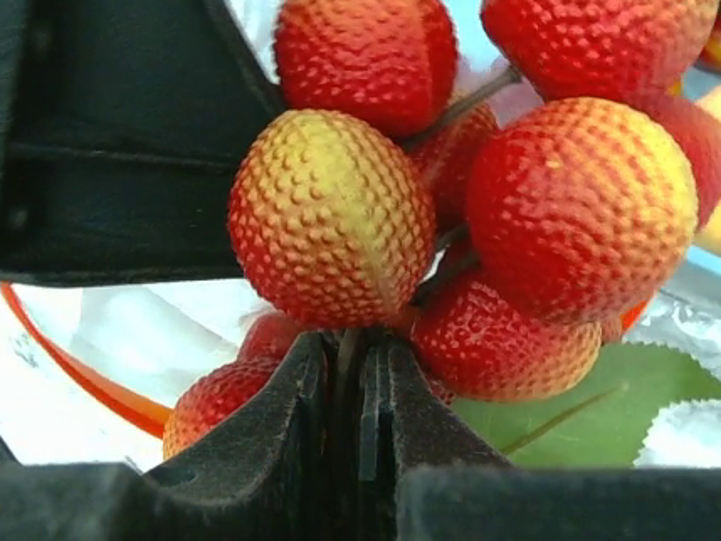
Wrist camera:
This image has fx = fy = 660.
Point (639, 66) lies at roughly 0.11 meters from the camera.
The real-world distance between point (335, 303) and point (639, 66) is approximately 0.06 meters.
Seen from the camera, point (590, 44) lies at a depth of 0.10 meters.
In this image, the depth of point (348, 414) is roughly 0.13 meters.
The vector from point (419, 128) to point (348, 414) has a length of 0.06 meters.
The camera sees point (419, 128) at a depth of 0.12 meters.
